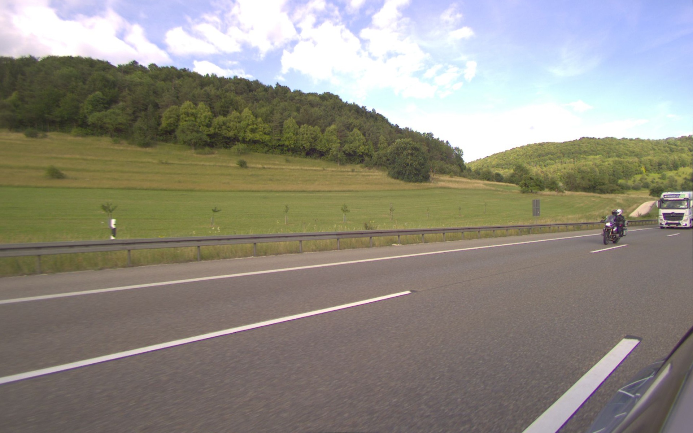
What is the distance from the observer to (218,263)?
10416 mm

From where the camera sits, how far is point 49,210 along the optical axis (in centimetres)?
4238

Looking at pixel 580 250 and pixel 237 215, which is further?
pixel 237 215

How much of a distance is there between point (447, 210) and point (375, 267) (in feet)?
241

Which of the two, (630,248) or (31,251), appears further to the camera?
(630,248)

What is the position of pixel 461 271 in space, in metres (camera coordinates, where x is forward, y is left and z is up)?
(9.08, -3.04, -1.45)

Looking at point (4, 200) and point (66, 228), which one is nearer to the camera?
point (66, 228)

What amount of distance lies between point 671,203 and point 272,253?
4631cm

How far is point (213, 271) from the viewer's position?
9.05 meters

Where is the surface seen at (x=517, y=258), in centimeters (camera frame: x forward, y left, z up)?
(1168, -574, -146)

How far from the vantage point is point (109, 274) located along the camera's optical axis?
854 cm

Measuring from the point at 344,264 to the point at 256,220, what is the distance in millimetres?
38576

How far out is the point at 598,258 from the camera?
11999mm

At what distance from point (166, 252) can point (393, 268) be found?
8090 mm

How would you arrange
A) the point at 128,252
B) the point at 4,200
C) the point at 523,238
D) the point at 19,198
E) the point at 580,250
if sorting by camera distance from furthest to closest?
the point at 19,198 → the point at 4,200 → the point at 523,238 → the point at 580,250 → the point at 128,252

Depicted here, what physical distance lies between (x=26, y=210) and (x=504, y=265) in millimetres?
51391

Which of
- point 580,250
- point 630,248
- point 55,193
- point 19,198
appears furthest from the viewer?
point 55,193

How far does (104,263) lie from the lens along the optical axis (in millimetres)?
10600

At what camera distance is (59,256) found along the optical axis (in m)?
10.8

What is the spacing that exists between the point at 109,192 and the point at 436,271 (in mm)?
69316

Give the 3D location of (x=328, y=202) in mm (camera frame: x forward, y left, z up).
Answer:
(77400, 2884, 1999)

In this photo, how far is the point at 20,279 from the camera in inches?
307

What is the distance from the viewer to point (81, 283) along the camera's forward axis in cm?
744
